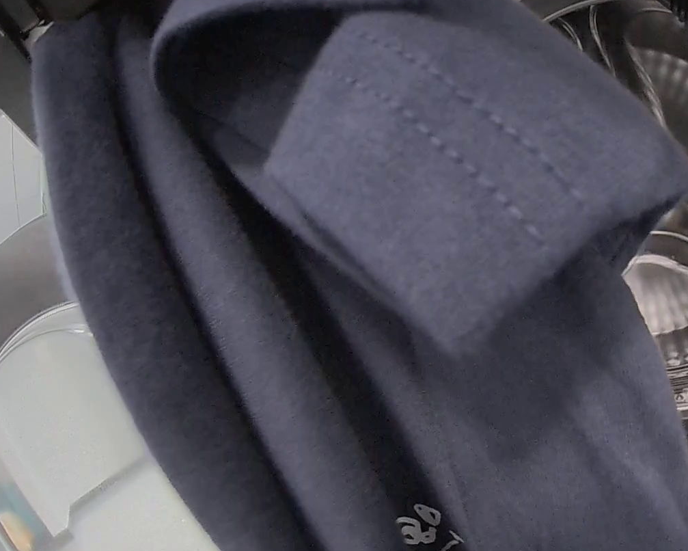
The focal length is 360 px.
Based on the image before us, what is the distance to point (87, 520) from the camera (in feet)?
0.683

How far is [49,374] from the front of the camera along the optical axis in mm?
216

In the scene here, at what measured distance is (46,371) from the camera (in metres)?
0.216

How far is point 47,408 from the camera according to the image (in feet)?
0.697

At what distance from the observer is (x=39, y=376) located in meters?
0.214

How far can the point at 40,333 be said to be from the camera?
21.8 cm

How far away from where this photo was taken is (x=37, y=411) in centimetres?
21.0
